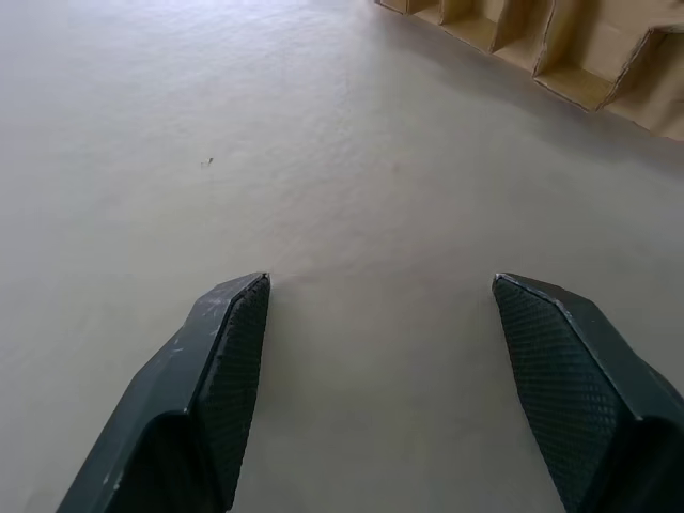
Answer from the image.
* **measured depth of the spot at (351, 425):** 0.089 meters
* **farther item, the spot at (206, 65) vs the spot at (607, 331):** The spot at (206, 65)
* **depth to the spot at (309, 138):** 0.135 meters
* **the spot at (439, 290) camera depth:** 0.106 meters
